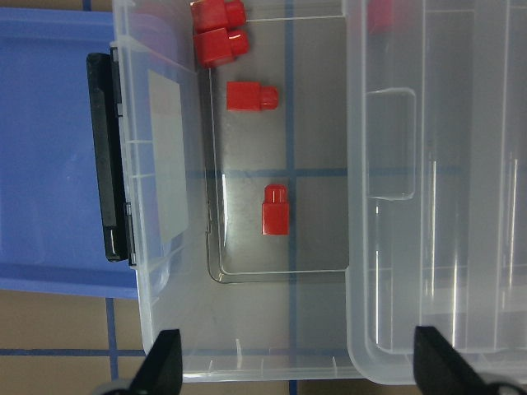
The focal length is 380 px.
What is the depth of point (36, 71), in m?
0.46
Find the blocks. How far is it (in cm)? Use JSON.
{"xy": [275, 209], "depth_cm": 43.5}
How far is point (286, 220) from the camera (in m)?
0.44
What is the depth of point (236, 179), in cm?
47.0
